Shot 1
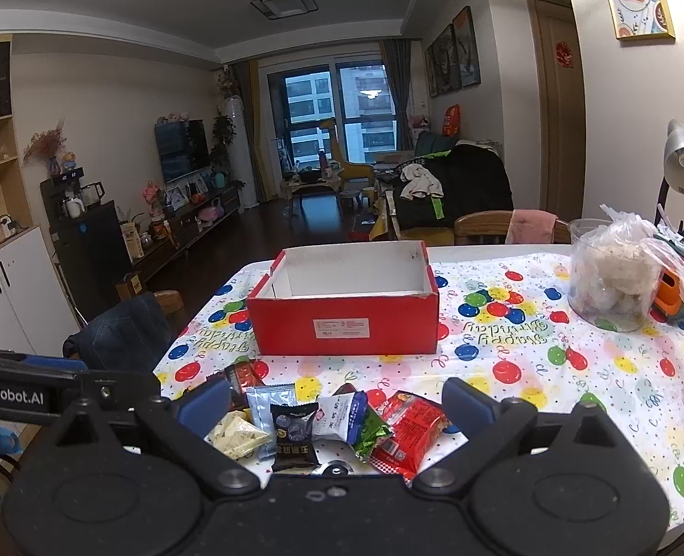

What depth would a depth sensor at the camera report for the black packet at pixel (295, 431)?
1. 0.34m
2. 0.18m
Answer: 1
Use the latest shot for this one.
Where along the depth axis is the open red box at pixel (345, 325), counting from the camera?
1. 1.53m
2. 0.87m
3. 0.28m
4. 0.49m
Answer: 4
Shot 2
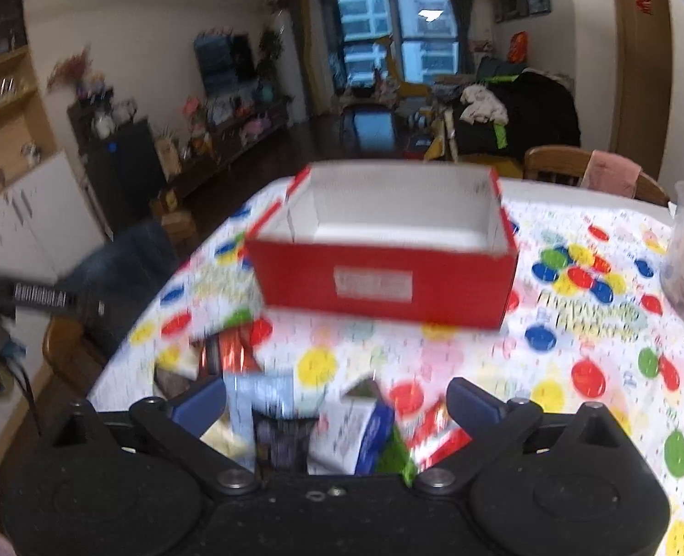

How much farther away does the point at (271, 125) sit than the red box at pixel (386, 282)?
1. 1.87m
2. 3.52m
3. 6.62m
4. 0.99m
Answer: 2
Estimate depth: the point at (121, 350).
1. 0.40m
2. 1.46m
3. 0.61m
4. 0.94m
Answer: 1
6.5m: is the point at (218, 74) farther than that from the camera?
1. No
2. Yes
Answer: 1
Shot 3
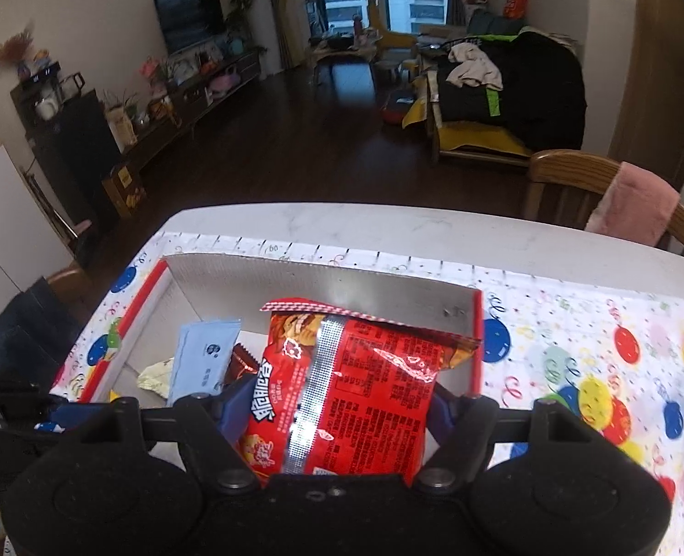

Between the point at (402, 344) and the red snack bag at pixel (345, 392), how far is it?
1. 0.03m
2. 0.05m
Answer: 1
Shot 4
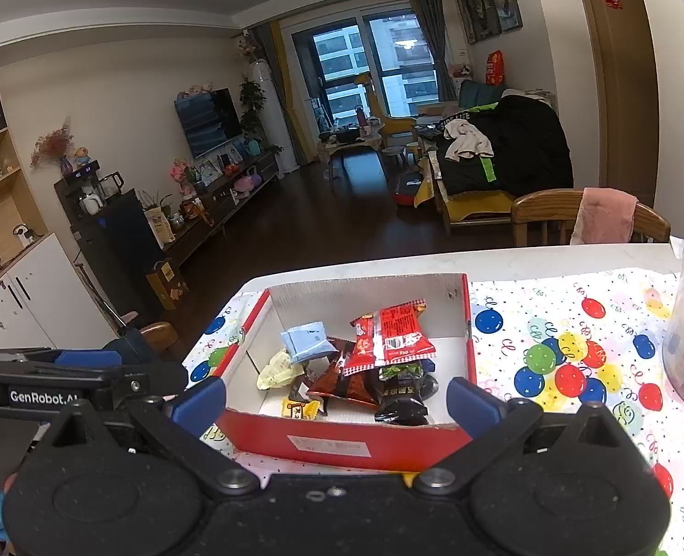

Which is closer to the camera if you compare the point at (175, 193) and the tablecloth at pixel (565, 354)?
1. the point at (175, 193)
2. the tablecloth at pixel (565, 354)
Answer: 2
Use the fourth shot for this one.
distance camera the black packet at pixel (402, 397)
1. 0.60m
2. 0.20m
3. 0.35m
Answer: 3
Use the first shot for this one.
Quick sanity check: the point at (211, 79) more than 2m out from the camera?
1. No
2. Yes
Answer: 2
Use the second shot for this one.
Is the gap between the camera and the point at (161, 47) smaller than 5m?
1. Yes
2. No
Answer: 1
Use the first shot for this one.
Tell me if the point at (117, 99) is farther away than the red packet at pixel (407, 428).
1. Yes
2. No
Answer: 1
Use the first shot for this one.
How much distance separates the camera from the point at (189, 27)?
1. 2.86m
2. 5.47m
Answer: 1
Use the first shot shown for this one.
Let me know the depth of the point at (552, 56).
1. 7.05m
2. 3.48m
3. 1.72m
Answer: 3
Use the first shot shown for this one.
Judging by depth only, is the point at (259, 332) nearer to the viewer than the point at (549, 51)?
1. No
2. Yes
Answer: 2
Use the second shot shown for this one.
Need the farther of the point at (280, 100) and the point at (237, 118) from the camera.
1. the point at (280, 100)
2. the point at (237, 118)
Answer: 1
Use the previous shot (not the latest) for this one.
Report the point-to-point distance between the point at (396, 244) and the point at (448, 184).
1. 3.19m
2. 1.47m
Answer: 2
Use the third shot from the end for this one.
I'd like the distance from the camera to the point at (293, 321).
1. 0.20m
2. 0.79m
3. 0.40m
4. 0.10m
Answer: 3
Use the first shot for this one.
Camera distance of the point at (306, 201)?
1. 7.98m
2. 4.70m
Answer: 2
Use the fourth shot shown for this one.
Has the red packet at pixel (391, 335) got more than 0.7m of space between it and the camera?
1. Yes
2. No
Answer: 2
